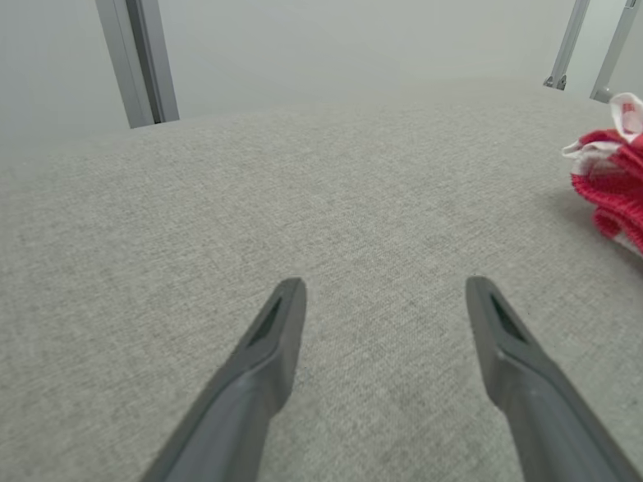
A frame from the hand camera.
Out of pixel (426, 279) and pixel (391, 332), closest to the camera is pixel (391, 332).
Of pixel (116, 185) and pixel (621, 423), the one nearer the lens is pixel (621, 423).
Comparing pixel (194, 1) and pixel (400, 19), the more distant object is pixel (400, 19).
The distance between the lens and pixel (185, 54) is 55.2 centimeters.
